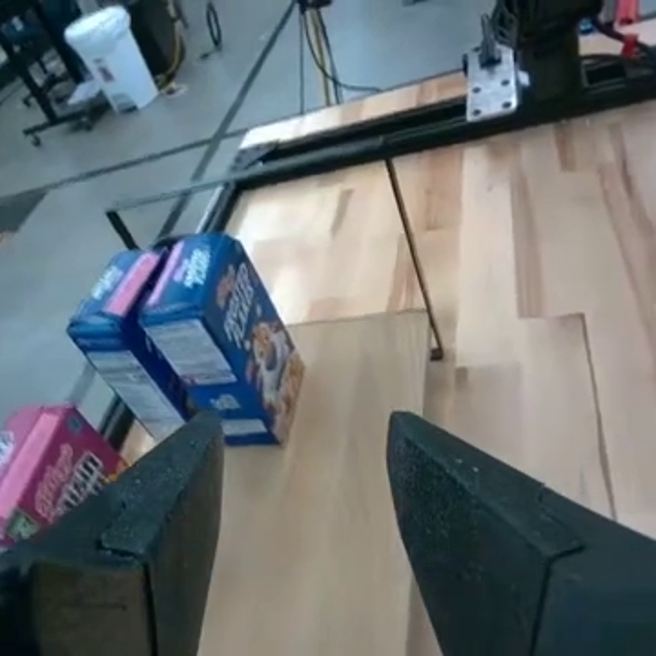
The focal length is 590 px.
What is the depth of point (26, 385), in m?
2.29
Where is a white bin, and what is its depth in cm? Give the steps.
Pixel: (99, 37)
Edges: (89, 71), (139, 51)
Apparent size = sqrt((139 - 89)^2 + (71 - 51)^2) = 54 px
Actual size: about 36.2 cm
Depth = focal length * actual size / apparent size = 590 * 36.2 / 54 = 395.5 cm
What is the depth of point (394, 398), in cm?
37.5
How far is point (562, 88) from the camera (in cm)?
58.5
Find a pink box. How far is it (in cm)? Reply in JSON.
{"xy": [51, 461], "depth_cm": 28.0}
